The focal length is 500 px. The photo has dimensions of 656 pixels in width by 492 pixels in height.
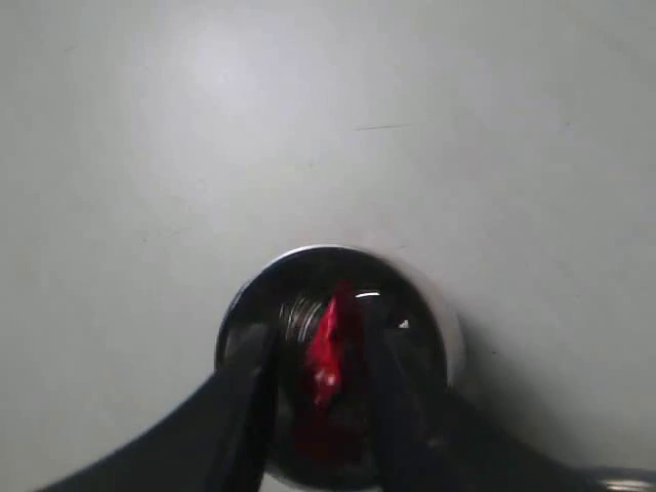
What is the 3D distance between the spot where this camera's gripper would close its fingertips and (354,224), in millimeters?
110

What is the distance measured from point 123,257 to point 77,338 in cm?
4.6

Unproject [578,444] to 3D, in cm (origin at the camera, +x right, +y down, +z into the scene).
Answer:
(9.1, 8.0, 18.5)

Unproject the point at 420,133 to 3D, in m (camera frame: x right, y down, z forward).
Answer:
(0.042, -0.040, 0.224)

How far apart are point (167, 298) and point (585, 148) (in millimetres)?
196

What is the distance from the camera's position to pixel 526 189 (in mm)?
207

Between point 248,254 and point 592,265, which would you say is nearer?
point 592,265

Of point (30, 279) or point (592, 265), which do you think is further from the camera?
point (30, 279)

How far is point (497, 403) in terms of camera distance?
0.195m

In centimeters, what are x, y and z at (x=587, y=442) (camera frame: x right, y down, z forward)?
(9.4, 7.9, 18.4)

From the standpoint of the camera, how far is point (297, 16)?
0.835 feet

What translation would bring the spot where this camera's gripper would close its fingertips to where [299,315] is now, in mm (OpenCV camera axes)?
(-8, -4, 33)

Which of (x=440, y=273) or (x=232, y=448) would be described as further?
(x=440, y=273)

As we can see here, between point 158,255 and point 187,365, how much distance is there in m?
0.055

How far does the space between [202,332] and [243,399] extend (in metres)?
0.160

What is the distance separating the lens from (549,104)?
211 millimetres

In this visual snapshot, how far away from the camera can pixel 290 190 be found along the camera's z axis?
0.776 feet

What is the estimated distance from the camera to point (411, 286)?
0.460 ft

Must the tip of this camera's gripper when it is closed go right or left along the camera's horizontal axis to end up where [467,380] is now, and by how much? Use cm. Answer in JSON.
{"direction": "right", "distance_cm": 5.6}

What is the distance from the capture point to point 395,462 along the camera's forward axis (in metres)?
0.090

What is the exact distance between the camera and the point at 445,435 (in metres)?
0.073

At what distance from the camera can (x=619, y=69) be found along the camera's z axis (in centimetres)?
20.6

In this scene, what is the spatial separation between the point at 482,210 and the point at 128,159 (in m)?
0.180

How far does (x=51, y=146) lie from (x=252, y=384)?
0.251 metres

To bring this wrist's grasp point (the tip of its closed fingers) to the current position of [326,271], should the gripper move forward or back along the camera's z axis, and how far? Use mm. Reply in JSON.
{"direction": "forward", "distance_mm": 35}

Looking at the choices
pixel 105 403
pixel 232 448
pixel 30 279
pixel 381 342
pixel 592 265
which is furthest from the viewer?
pixel 30 279

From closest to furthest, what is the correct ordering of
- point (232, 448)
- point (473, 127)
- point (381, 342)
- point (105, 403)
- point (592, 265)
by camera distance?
point (232, 448), point (381, 342), point (592, 265), point (473, 127), point (105, 403)
